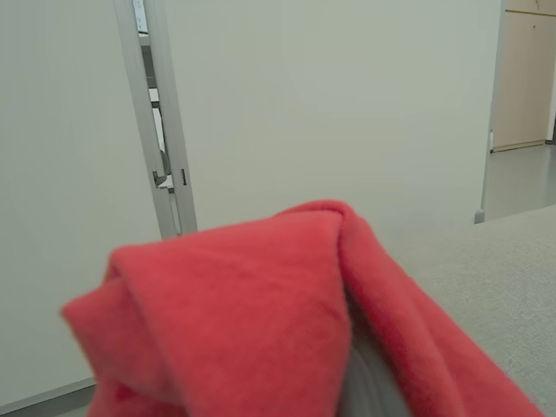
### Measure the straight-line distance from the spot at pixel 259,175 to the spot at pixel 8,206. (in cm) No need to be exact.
The distance is about 50 centimetres.

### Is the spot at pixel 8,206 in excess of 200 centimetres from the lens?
Nope.

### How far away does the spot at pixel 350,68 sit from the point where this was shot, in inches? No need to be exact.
37 inches from the camera.

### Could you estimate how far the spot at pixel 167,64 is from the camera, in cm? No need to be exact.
About 80 centimetres.

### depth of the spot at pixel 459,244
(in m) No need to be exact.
It's about 0.62 metres away.

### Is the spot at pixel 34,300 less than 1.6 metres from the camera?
Yep.

